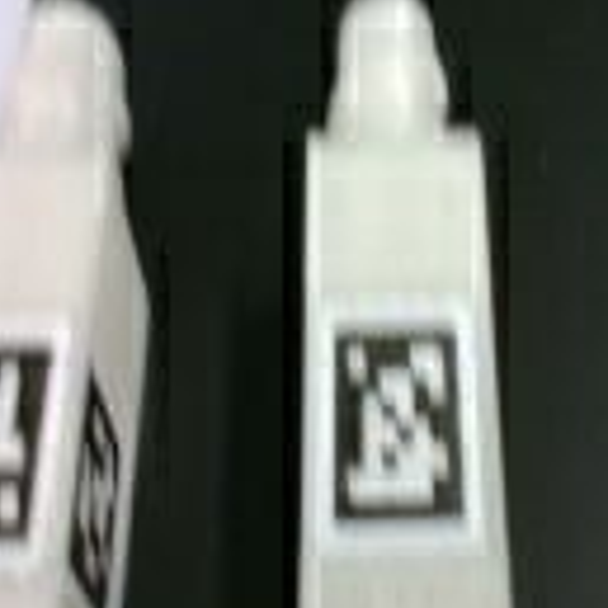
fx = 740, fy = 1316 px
Measured from the camera, the closer of the point at (x=7, y=106) and the point at (x=181, y=190) is the point at (x=7, y=106).
The estimated depth of the point at (x=332, y=365) from the camera is 12 cm.
The point at (x=7, y=143) appears at a camera distance of 14 cm.
